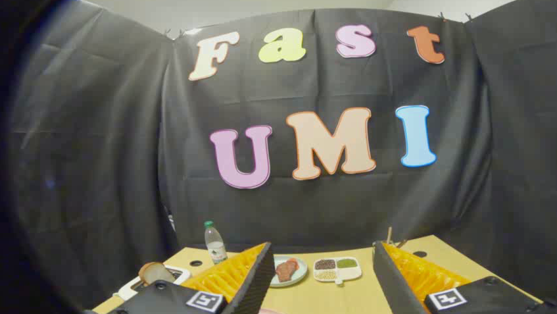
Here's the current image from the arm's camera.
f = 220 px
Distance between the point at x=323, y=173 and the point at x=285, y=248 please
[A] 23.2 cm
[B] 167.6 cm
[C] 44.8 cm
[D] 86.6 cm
C
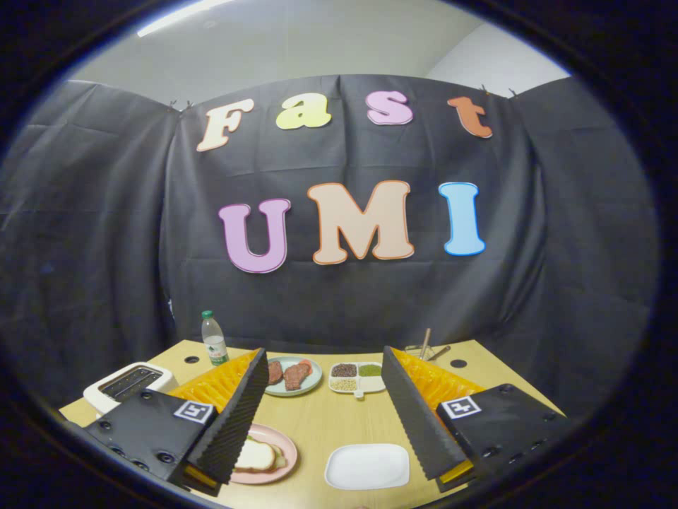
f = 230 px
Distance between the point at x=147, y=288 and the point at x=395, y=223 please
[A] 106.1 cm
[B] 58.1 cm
A
